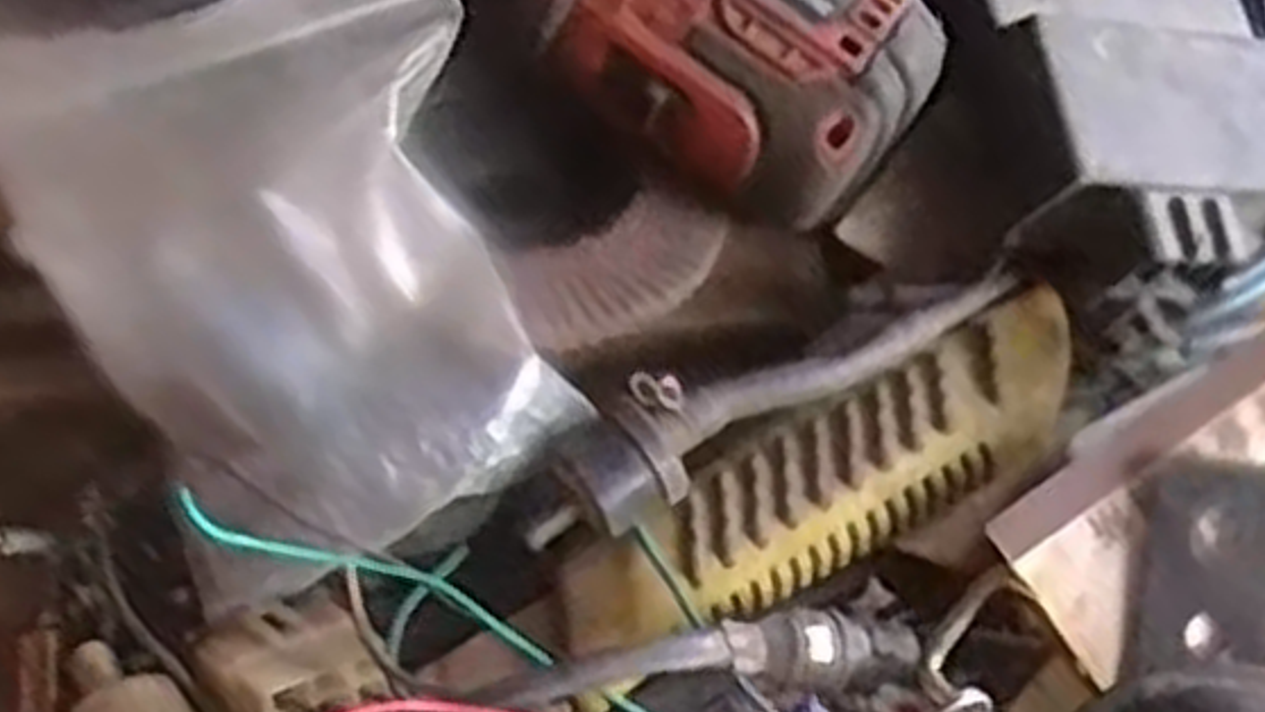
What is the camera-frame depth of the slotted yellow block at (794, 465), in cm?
33.1
